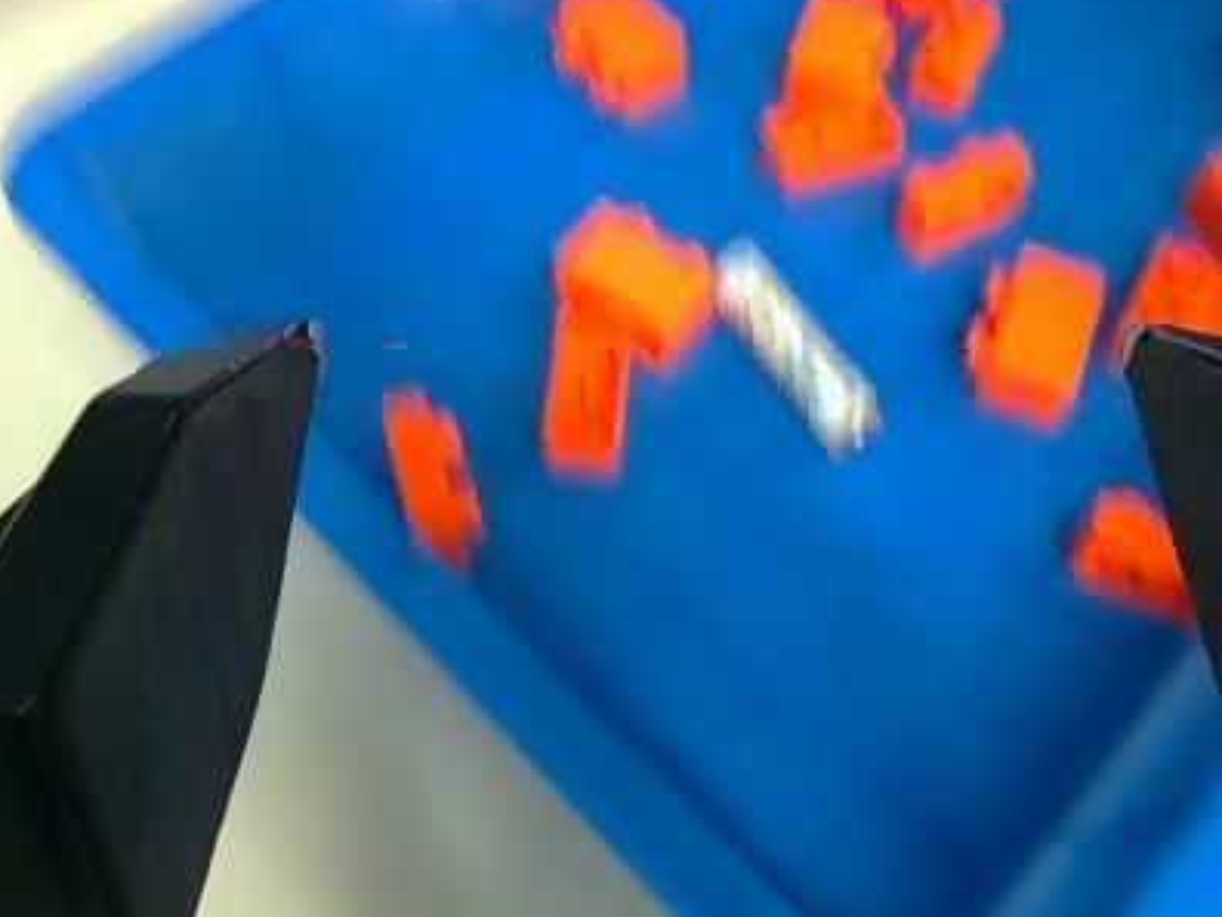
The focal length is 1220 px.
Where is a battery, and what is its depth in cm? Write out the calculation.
Position in the image: (831, 393)
Opposite edges: (720, 253), (867, 440)
Size in pixels = √((867 - 720)² + (440 - 253)²) = 238 px
Actual size ≈ 5.0 cm
Distance from the camera = focal length × actual size / size in pixels = 1220 × 5.0 / 238 = 25.6 cm
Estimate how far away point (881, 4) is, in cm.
31.3
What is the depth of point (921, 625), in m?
0.23
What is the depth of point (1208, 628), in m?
0.09
